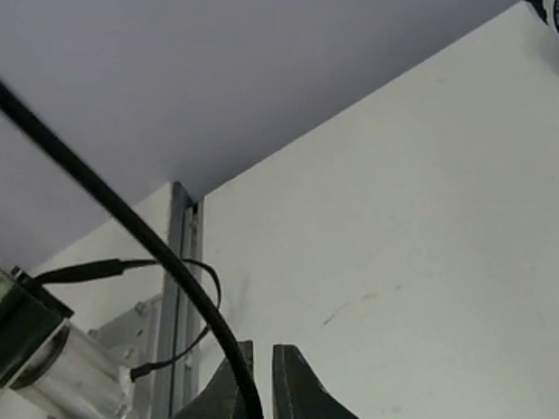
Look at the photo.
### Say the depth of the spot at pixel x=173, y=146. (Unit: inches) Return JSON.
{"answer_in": 26.9}

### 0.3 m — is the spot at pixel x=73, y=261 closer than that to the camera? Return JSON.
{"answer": false}

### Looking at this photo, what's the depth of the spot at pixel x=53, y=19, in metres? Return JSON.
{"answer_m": 0.598}

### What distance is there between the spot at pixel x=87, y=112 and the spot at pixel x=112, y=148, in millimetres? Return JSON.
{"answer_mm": 48}

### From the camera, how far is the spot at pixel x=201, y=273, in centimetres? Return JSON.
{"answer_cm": 55.8}

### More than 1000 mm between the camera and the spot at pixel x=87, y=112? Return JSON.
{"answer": false}

